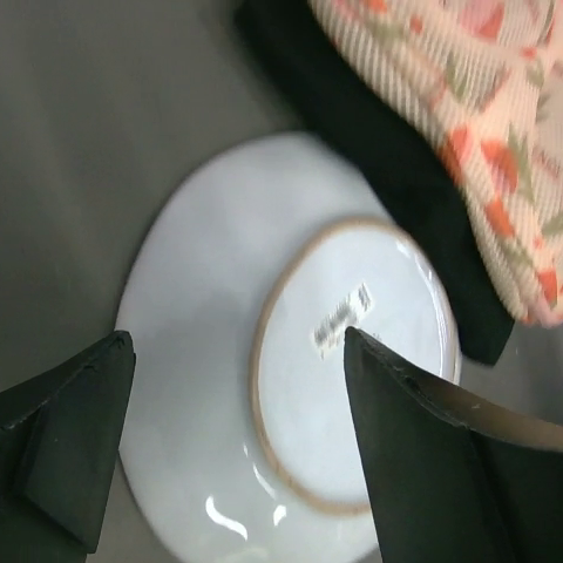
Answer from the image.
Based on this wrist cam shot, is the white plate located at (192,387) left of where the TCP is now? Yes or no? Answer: Yes
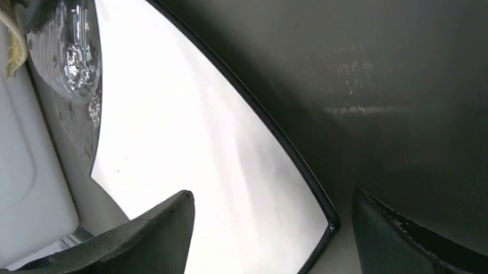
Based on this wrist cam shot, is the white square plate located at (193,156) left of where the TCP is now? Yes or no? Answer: Yes
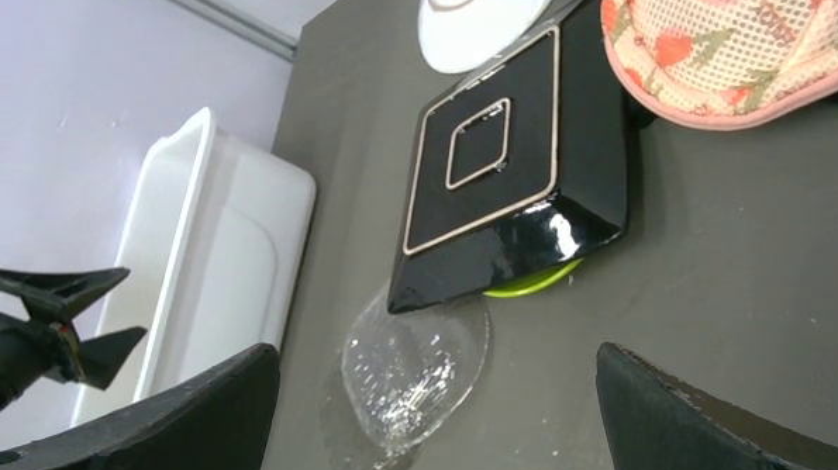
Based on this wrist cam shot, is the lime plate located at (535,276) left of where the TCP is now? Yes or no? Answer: No
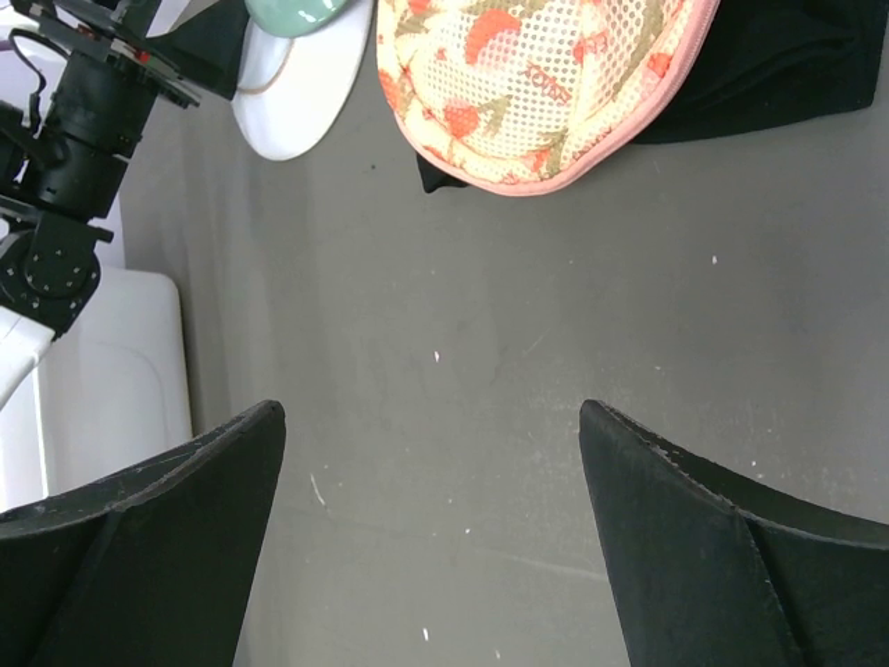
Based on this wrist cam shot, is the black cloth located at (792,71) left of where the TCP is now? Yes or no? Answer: No
